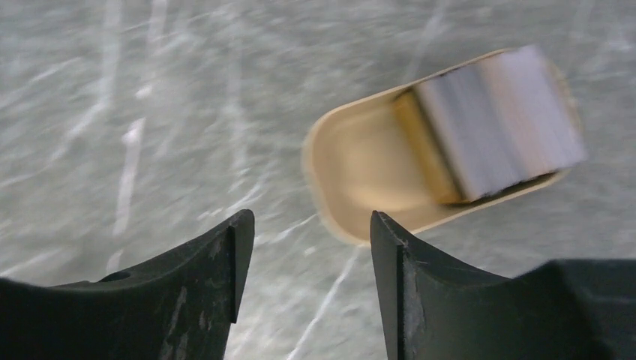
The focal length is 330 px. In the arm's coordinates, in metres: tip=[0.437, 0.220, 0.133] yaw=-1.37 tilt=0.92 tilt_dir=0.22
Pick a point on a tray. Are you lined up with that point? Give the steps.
Tray: pixel (363, 176)
Going straight down, the gripper lands at: (321, 208)
Offset right in the image ≈ 0.034 m
Offset up in the image ≈ 0.027 m
Image right, in the arm's axes = (cos(yaw), sin(yaw)) = (cos(-1.37), sin(-1.37)) = (0.199, -0.980)
Image up, in the arm's axes = (-sin(yaw), cos(yaw)) = (0.980, 0.199)
Move = offset right × image right + offset up × image up = 0.034 × (0.199, -0.980) + 0.027 × (0.980, 0.199) = (0.033, -0.028) m
New position = tip + move = (0.437, 0.220) + (0.033, -0.028) = (0.470, 0.192) m
Length of the move = √(0.033² + (-0.028)²) = 0.043 m
Lined up (within 0.02 m)? 0.043 ≥ 0.02, so no
